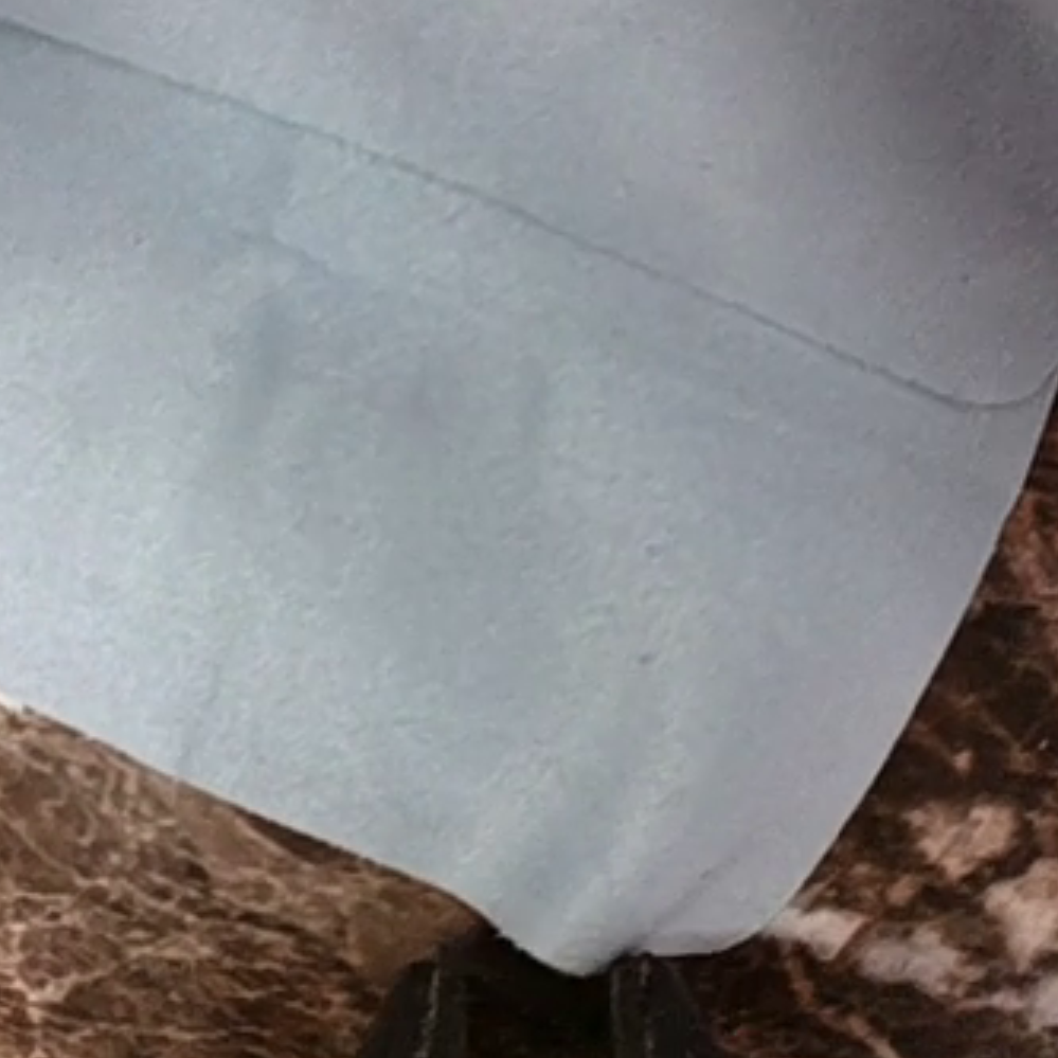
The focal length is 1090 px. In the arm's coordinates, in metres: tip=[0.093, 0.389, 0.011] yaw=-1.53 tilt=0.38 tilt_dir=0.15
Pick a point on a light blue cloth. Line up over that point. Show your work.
Light blue cloth: at (392, 268)
Where the gripper would land: (533, 996)
Error right in the image ≈ -0.012 m
Error up in the image ≈ 0.068 m
Image right, in the arm's axes = (cos(yaw), sin(yaw)) = (cos(-1.53), sin(-1.53)) = (0.041, -0.999)
Image up, in the arm's axes = (-sin(yaw), cos(yaw)) = (0.999, 0.041)
Move = error right * image right + error up * image up = -0.012 * (0.041, -0.999) + 0.068 * (0.999, 0.041) = (0.067, 0.015) m
New position = tip + move = (0.093, 0.389) + (0.067, 0.015) = (0.160, 0.404) m
Distance to move = sqrt(0.067^2 + 0.015^2) = 0.069 m
Lined up before the move (within 0.02 m)? 0.069 >= 0.02, so no
